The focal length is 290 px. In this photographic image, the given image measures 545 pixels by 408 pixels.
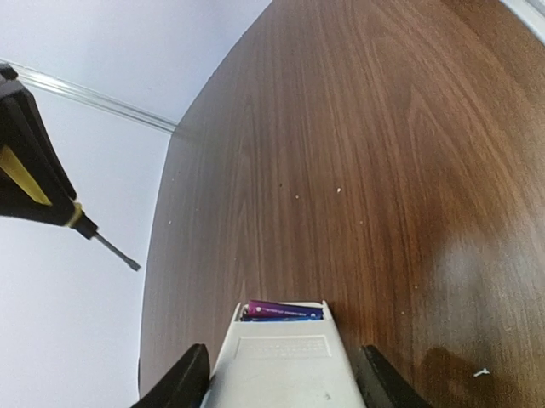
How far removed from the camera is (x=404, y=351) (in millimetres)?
118

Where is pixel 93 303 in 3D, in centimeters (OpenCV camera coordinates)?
(-40.6, 19.7, 51.2)

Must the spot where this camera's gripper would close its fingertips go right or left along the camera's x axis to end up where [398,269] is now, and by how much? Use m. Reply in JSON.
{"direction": "right", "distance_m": 0.059}

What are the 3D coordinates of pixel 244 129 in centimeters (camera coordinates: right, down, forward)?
(-4.2, -10.1, 33.6)

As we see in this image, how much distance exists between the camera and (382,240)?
14.8 cm

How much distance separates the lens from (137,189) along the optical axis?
2.215ft

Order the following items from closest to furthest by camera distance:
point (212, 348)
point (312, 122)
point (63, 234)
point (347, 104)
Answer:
point (347, 104)
point (312, 122)
point (212, 348)
point (63, 234)

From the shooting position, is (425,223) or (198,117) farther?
(198,117)

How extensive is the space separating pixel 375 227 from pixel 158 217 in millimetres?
552

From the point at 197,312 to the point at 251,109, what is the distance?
25.4 centimetres

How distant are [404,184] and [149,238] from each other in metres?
0.638

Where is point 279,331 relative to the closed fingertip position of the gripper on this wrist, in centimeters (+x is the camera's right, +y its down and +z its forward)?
(-0.1, 0.0, 2.8)

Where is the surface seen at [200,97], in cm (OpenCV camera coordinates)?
(-18.1, -26.4, 60.2)

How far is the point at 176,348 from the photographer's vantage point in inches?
13.49

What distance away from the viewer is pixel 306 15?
0.982ft

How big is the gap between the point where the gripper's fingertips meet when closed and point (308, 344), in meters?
0.019

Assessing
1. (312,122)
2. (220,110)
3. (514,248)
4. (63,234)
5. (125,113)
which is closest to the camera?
(514,248)

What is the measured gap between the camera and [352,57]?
0.208m

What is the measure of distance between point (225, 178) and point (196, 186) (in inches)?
4.18

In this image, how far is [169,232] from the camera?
48.6cm

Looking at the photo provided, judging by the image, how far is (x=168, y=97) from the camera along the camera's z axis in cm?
70.9

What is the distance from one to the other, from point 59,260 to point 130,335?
0.759 ft

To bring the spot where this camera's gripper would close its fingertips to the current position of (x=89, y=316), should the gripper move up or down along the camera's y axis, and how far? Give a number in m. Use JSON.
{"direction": "down", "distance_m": 0.171}

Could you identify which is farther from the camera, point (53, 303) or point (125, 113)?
point (125, 113)

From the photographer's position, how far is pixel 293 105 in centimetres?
26.1

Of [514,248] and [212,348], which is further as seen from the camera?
[212,348]

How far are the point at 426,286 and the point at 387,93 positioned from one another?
0.407 feet
